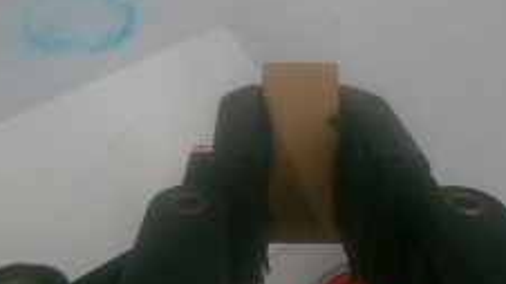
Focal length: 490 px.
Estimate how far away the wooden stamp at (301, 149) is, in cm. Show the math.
Actual size ≈ 3.5 cm
Edges: (300, 63), (303, 242)
Apparent size = √((303 - 300)² + (242 - 63)²) = 179 px
Depth = focal length × actual size / apparent size = 490 × 3.5 / 179 = 9.6 cm
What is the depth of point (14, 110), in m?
0.20
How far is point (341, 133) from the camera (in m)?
0.09
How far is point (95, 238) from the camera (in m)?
0.18
